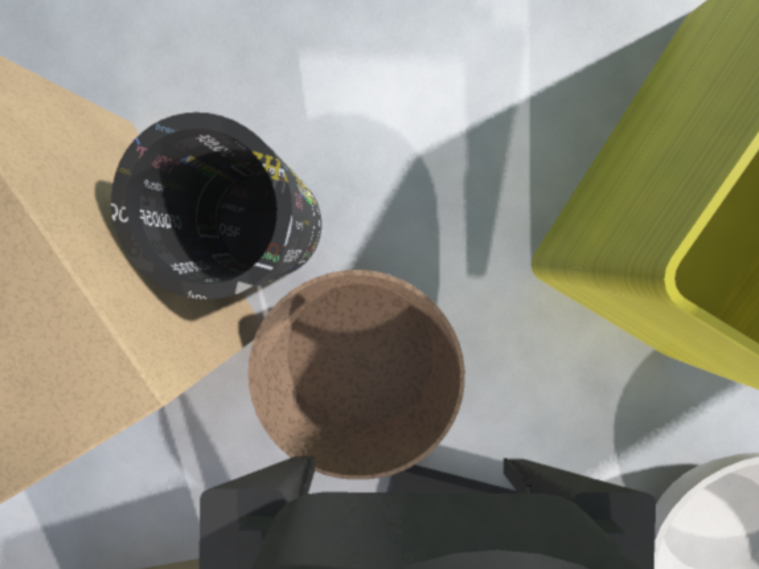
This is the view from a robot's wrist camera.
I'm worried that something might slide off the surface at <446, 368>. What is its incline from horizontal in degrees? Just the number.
77

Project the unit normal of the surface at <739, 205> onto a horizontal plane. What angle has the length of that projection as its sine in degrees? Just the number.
0

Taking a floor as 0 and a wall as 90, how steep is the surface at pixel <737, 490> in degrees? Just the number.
0

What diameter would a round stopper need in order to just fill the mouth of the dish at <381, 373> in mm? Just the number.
82

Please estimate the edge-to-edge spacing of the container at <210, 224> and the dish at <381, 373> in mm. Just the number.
7

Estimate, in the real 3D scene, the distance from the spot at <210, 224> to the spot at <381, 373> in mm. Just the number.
102

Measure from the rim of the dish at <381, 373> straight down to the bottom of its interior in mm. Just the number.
32

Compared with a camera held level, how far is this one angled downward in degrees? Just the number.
85

